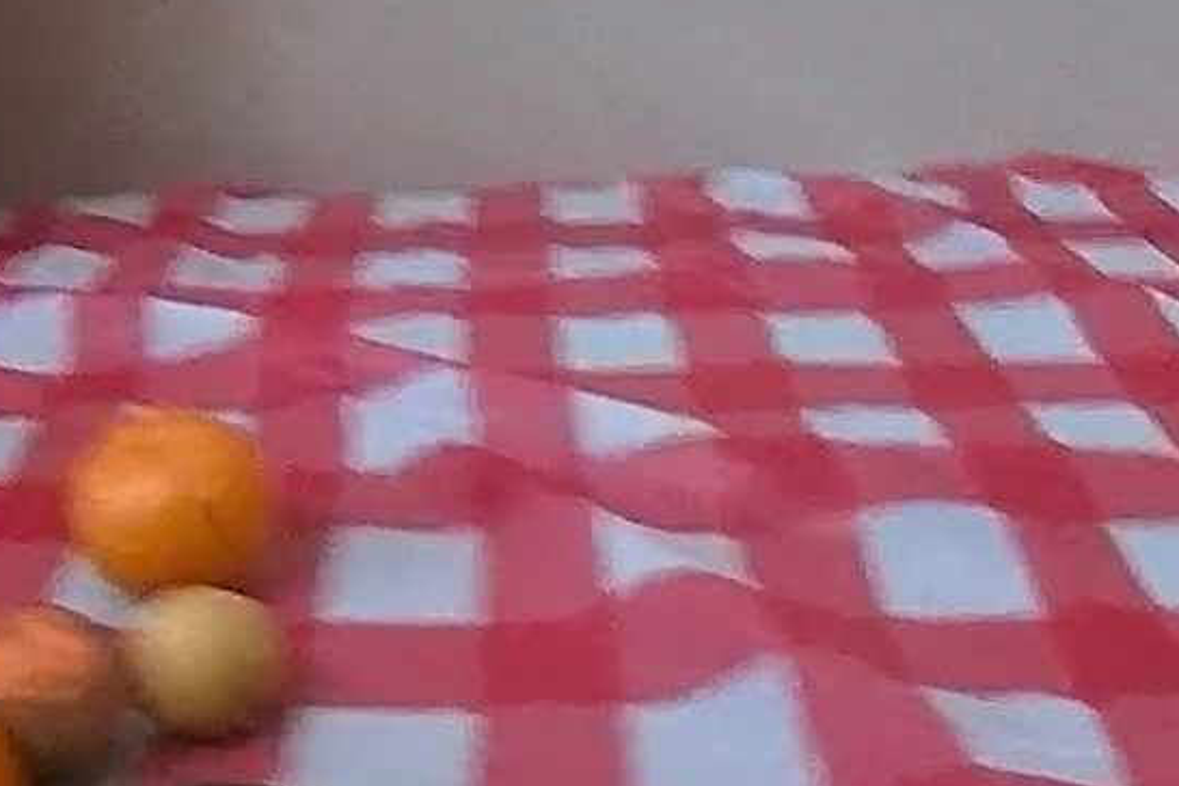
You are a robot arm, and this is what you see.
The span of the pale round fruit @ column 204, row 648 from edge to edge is 1.1 inches.
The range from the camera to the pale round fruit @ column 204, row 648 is 10.3 inches.
